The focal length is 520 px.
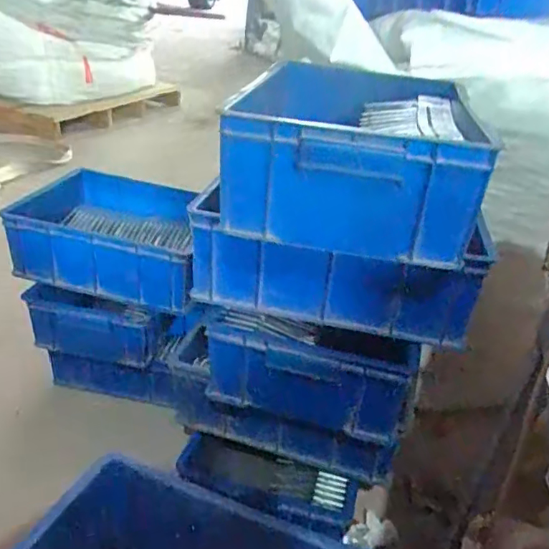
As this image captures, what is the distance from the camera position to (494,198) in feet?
3.064

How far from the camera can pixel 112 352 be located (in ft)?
3.493

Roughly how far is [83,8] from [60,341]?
1.661 m

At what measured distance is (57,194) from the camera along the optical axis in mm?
1113

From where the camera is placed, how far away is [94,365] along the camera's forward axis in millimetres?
1096

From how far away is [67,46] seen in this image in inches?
83.62

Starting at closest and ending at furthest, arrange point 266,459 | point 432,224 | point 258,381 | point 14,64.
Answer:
point 432,224 → point 258,381 → point 266,459 → point 14,64

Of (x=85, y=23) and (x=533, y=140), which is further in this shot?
(x=85, y=23)

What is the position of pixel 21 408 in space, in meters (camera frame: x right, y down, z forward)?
(-0.578, 0.307, 1.186)

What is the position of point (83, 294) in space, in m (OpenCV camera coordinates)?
(-0.380, 0.041, 1.033)

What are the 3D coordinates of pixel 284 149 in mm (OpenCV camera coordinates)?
(10, -135, 560)

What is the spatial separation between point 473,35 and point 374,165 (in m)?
0.656

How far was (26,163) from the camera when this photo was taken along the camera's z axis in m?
1.948

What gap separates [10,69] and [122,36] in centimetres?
53.6

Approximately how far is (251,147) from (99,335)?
0.630m

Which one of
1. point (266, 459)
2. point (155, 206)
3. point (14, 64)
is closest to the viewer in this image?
point (266, 459)

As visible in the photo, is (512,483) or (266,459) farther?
(266,459)

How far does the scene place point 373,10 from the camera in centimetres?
142.9

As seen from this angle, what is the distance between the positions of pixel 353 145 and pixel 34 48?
6.332 ft

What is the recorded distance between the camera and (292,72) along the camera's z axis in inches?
36.24

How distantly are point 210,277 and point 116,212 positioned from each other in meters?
0.531

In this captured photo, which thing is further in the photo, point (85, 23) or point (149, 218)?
point (85, 23)

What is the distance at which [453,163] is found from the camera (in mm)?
545
